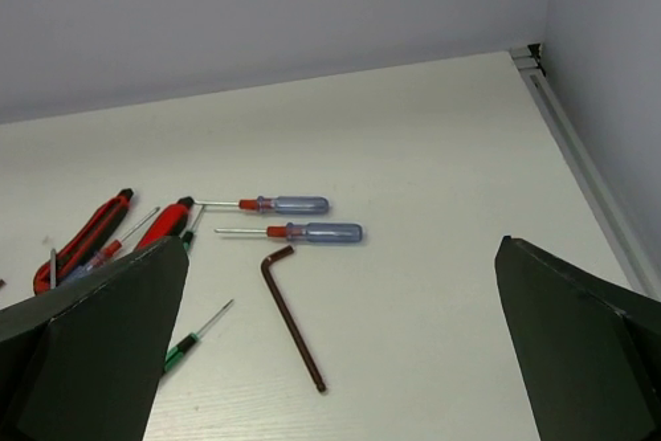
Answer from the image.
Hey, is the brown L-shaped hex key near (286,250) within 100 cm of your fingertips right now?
Yes.

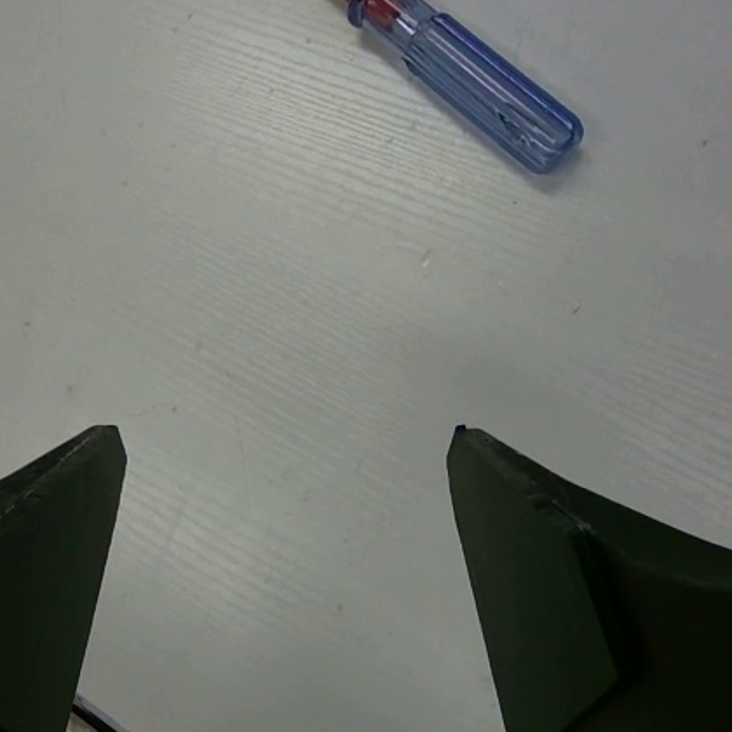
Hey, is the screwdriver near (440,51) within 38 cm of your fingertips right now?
Yes.

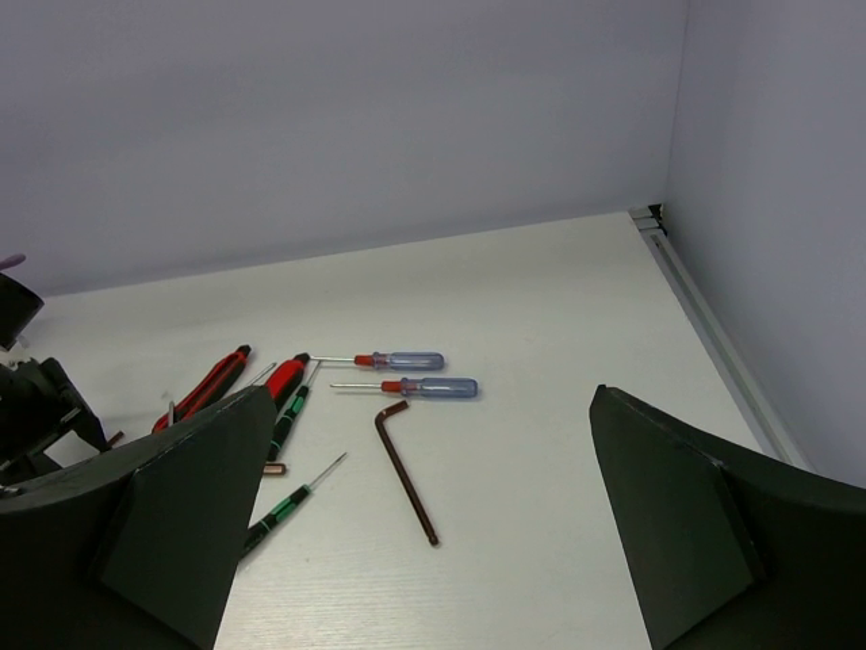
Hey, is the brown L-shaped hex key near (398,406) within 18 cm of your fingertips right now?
No.

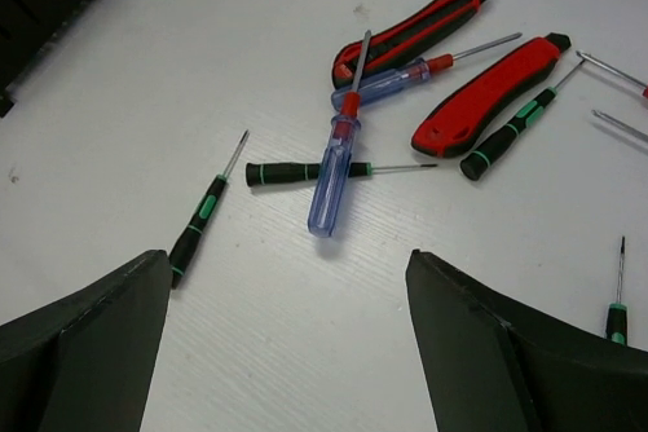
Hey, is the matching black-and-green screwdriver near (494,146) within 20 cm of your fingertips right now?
No.

